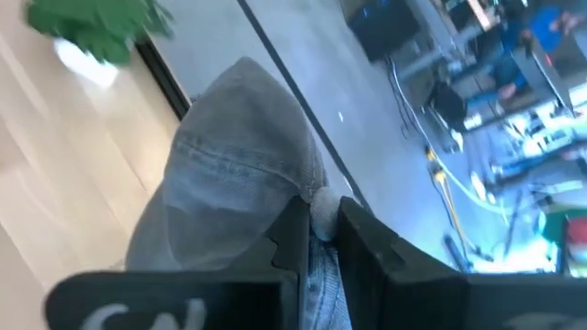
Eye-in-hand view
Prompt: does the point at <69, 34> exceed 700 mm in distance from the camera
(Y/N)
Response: N

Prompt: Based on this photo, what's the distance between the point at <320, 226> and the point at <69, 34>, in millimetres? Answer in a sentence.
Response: The Euclidean distance from the point at <320, 226> to the point at <69, 34> measures 371 mm.

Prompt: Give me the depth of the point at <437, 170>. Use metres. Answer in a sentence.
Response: The estimated depth of the point at <437, 170> from the camera is 2.720 m.

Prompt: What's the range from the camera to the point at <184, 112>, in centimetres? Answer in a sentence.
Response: Measured from the camera, the point at <184, 112> is 47.6 cm away.

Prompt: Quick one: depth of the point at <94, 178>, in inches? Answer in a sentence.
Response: In camera coordinates, the point at <94, 178> has a depth of 15.3 in.

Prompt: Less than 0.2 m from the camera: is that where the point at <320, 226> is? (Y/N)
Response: Y

